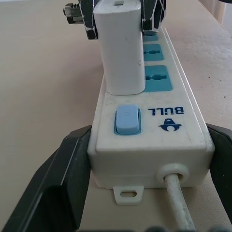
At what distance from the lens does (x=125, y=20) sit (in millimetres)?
86

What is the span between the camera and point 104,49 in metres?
0.10

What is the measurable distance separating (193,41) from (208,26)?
0.210ft

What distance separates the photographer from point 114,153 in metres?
0.08

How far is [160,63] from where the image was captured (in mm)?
140

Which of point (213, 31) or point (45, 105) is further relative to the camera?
point (213, 31)

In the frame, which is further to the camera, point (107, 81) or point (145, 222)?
point (107, 81)

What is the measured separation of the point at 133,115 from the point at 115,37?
0.127 feet

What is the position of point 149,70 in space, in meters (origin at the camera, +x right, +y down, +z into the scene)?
(0.023, -0.032, 0.133)

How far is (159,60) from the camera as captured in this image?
0.14 meters

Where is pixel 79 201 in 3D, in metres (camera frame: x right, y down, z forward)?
(-0.014, 0.033, 0.074)

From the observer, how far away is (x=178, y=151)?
8.1 cm

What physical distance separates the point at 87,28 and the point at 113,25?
15 millimetres

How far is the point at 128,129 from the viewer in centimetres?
8.9

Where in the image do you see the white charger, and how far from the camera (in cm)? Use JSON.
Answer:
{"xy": [120, 45], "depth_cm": 9.5}

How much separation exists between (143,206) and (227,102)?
106mm

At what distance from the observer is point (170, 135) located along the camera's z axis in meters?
0.09
